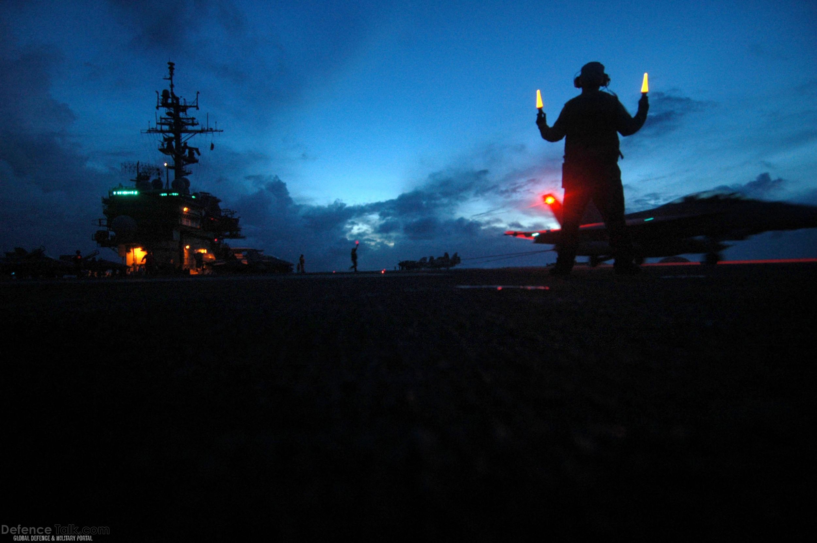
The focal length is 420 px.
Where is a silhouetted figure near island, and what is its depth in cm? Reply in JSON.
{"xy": [593, 163], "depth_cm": 351.1}
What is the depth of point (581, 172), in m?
3.581
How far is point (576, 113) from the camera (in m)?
3.552
